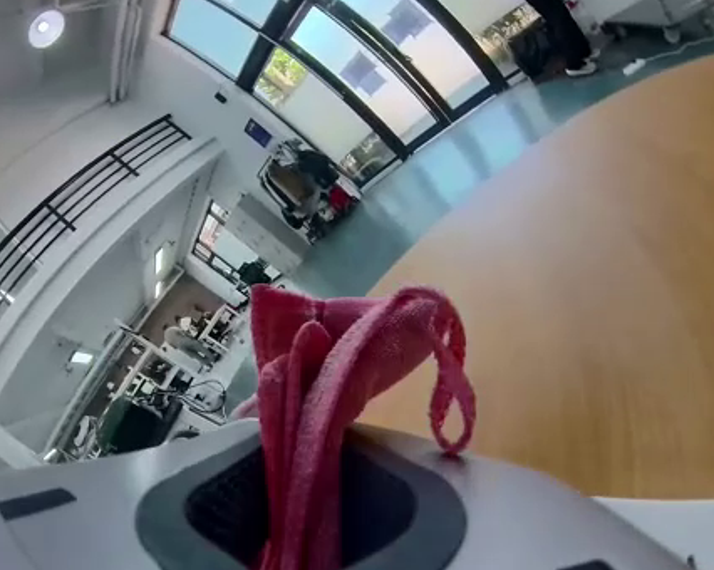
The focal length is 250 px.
Prompt: Measure how far point (144, 170) and point (327, 113) are from each other. In m, please. No need to be exact.
Response: 2.9 meters.

Prompt: In this picture, how far from the camera is point (503, 88)? In m, please. No need to be exact.
Response: 2.5 meters.

Prompt: Estimate the camera's range to point (144, 170). In m, please. No need to be exact.
Response: 2.9 meters.

Prompt: What is the direct line distance between point (74, 257) and point (269, 67)? In m, please. No need to be exact.
Response: 3.7 meters.

Prompt: Checking: how far is point (74, 257) from my camera right now? In m, please. No need to be exact.
Response: 1.9 meters.

Prompt: So is point (327, 113) further from the camera than 2 meters, would you say?
Response: Yes.

Prompt: Compute the norm of the vector from point (503, 88) to point (290, 106). In m, please. No need to be exact.
Response: 2.9 meters.

Prompt: Say the depth of point (411, 109). In m, please. No need to be exact.
Response: 3.1 meters.

